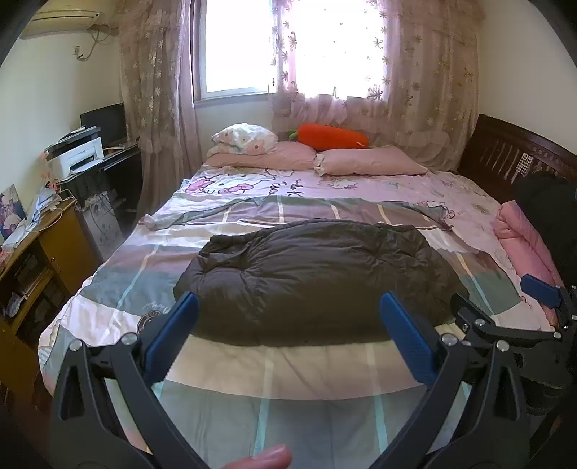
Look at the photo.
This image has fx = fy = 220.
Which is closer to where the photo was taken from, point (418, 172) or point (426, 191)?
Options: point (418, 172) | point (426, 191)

point (426, 191)

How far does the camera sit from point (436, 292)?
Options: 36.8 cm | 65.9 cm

36.8 cm

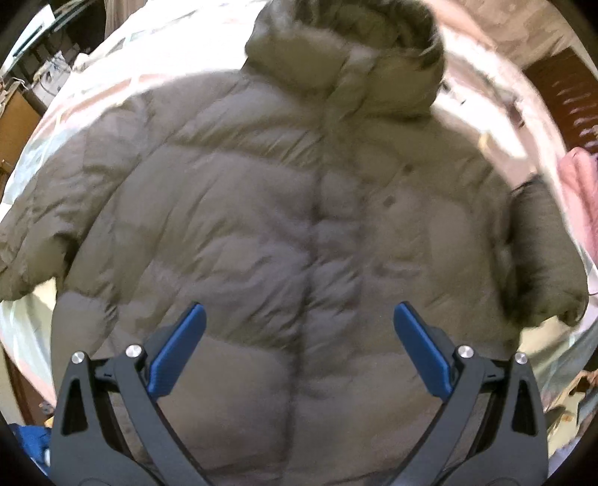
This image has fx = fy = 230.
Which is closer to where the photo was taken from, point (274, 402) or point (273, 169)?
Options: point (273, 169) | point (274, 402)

point (274, 402)

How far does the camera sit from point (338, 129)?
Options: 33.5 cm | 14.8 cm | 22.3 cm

22.3 cm

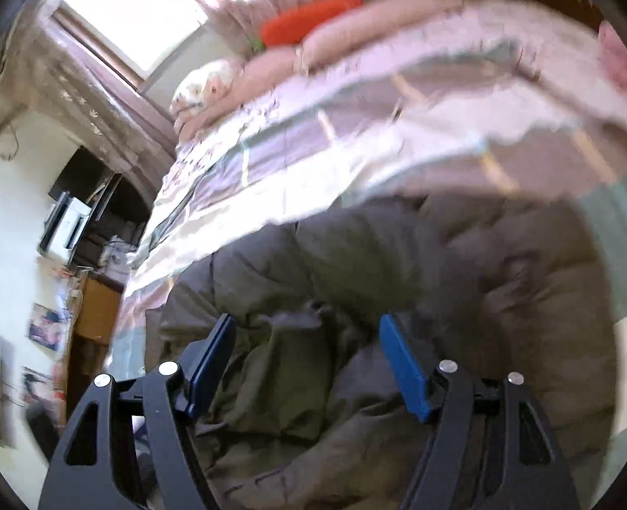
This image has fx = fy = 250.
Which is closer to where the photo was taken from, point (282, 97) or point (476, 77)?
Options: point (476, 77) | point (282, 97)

point (476, 77)

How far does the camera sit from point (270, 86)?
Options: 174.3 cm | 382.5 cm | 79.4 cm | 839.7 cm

79.4 cm

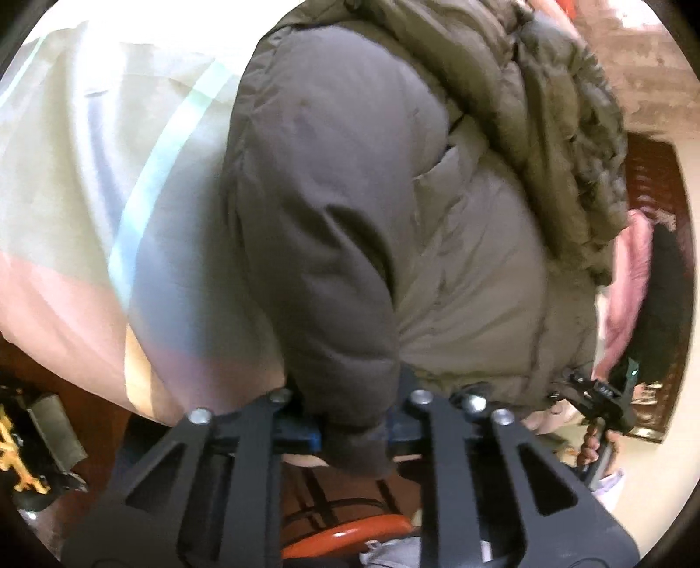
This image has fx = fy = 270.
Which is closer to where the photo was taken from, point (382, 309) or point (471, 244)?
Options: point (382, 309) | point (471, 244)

point (382, 309)

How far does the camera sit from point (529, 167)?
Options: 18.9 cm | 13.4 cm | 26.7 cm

18.9 cm

